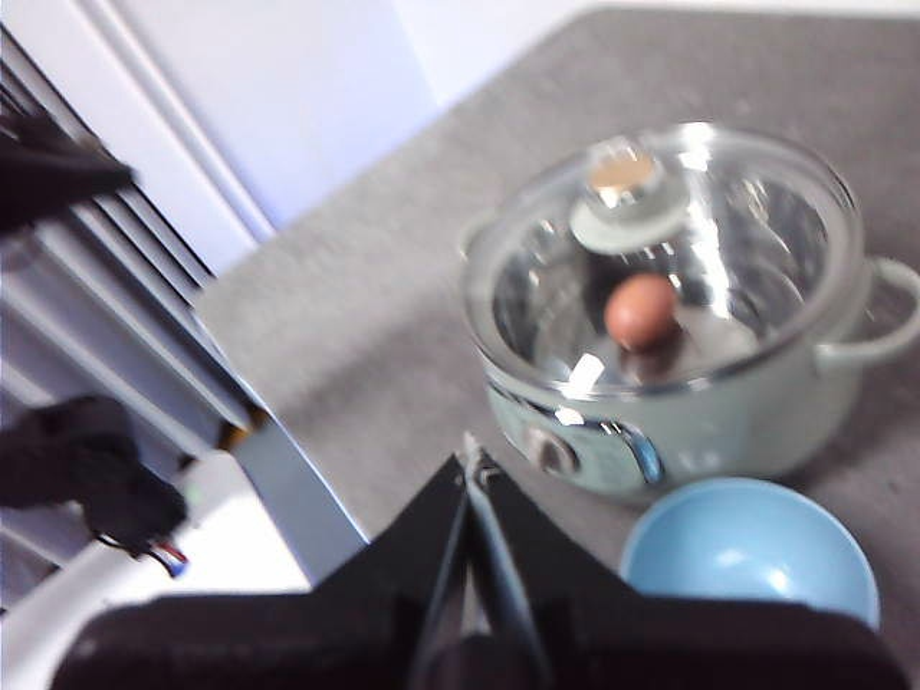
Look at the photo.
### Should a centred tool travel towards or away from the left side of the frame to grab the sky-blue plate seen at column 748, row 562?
away from

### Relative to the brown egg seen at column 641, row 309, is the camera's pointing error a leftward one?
yes

